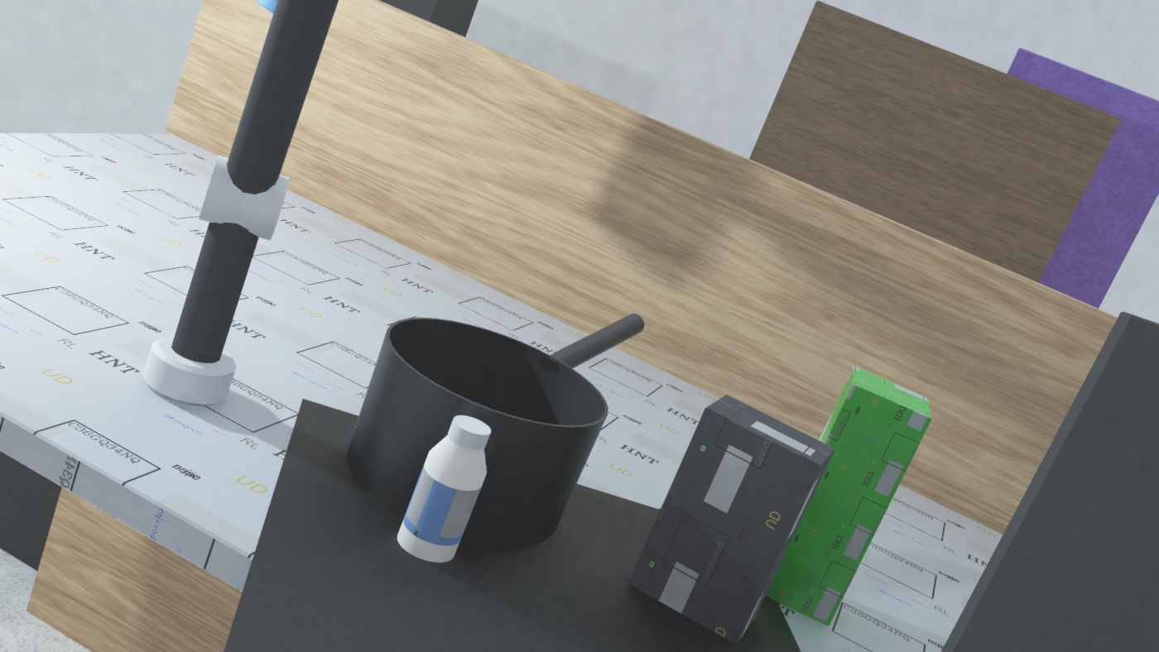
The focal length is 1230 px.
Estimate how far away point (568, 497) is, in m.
1.046
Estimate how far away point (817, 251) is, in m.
1.567
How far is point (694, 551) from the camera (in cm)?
100.0
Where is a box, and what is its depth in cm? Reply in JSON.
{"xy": [850, 491], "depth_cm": 106.8}
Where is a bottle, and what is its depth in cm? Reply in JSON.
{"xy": [446, 492], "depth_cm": 92.1}
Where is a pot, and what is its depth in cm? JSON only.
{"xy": [513, 446], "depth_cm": 96.5}
